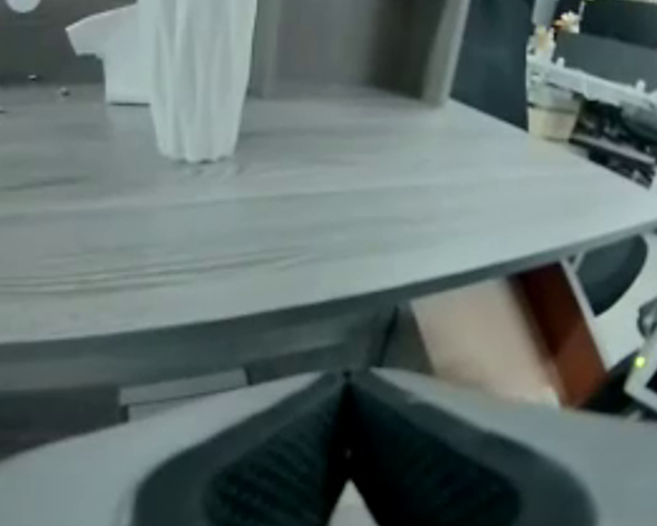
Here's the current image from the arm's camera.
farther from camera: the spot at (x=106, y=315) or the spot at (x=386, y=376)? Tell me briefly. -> Probably the spot at (x=106, y=315).
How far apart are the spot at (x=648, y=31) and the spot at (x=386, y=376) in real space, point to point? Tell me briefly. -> About 267.4cm apart.
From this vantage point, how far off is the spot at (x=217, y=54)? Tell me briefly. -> Roughly 20.0cm from the viewpoint.
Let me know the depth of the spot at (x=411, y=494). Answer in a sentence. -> It's about 8.9cm away.
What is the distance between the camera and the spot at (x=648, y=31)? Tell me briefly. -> Maybe 153.7cm.
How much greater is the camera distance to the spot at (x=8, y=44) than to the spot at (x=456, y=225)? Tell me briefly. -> 12.9cm.
